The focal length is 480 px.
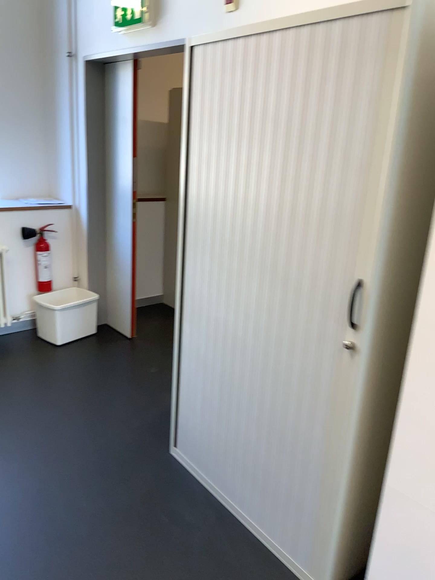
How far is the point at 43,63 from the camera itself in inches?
151

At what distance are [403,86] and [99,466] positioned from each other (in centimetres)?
202

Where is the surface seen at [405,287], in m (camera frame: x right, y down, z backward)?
(0.56, 0.01, -1.43)

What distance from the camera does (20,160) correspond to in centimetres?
390

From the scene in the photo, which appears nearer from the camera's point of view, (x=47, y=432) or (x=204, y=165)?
(x=204, y=165)

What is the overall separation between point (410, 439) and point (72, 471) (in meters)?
1.57

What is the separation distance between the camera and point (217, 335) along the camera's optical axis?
1978mm

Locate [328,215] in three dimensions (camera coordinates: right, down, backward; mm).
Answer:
(335, -205, -1449)

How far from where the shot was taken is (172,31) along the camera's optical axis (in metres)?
2.55

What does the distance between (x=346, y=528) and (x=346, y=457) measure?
0.98 ft

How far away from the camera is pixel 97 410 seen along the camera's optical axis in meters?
2.75

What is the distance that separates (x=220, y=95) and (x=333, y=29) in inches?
21.0

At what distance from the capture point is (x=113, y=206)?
3.62 metres

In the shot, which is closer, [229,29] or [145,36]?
[229,29]

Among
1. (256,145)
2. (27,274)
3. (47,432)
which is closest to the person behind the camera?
(256,145)

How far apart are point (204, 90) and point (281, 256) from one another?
74 cm

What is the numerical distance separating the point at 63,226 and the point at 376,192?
9.78 feet

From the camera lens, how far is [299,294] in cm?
158

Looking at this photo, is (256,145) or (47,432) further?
(47,432)

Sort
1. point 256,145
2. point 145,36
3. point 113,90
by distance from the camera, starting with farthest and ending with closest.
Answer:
point 113,90
point 145,36
point 256,145

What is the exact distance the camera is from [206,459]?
7.11 ft

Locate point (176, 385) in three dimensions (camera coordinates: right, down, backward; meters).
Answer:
(-0.19, 0.48, -2.31)

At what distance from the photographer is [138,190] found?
14.4 ft
